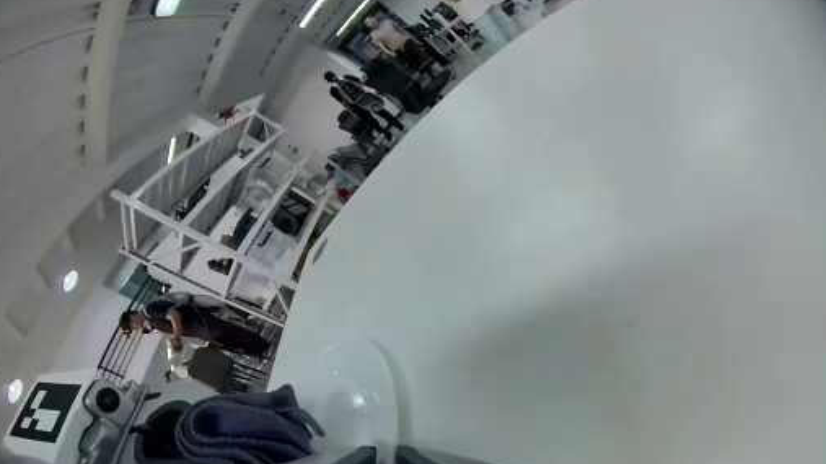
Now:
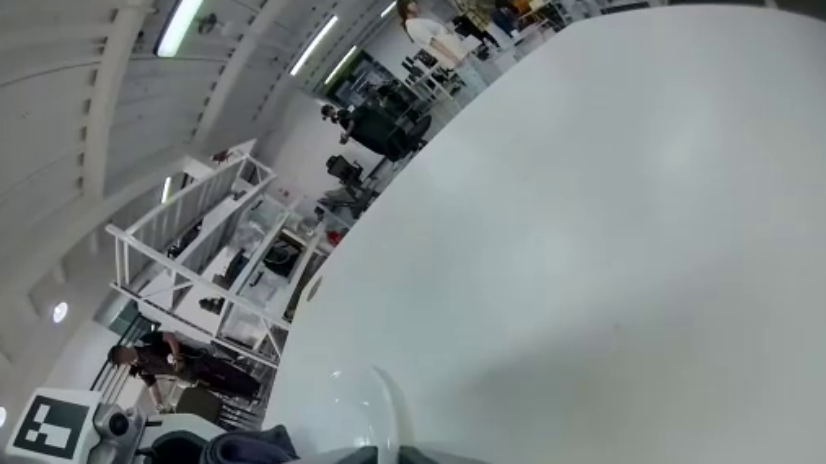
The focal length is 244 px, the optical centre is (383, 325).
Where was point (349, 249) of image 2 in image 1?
[355, 214]
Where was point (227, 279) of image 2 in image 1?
[235, 239]
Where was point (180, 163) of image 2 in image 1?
[184, 123]
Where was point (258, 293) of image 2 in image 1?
[266, 253]
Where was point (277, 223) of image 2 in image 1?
[286, 181]
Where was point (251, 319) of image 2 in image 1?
[260, 280]
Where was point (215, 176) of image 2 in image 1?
[221, 134]
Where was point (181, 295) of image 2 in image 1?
[189, 257]
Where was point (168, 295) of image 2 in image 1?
[176, 257]
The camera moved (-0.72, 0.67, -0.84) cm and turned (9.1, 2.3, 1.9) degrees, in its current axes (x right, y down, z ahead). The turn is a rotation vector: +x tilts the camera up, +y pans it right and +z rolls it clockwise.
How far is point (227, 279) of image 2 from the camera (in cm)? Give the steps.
In image 1: (235, 239)
Lens distortion: too large to triangulate
Depth by eye ≈ 170.4 cm
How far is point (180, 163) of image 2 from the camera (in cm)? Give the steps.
In image 1: (184, 123)
Lens distortion: too large to triangulate
Depth by eye ≈ 239.0 cm
